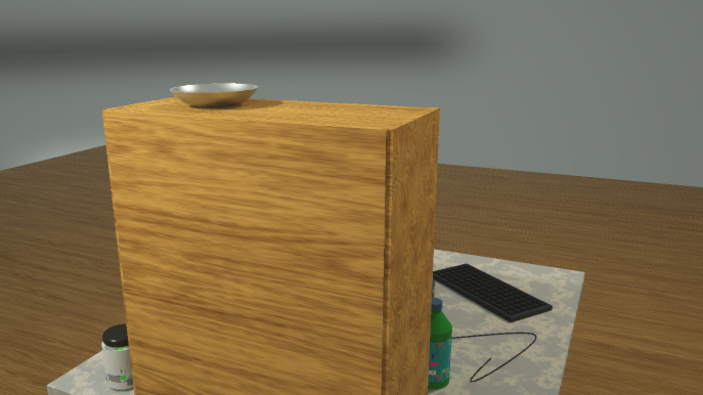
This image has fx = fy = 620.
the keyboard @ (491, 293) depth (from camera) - 152.9 centimetres
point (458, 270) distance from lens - 166.3 centimetres
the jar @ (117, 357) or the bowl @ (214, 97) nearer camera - The bowl
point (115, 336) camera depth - 111.9 centimetres
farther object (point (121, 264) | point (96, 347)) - Point (96, 347)
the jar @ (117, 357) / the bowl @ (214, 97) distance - 52.6 centimetres
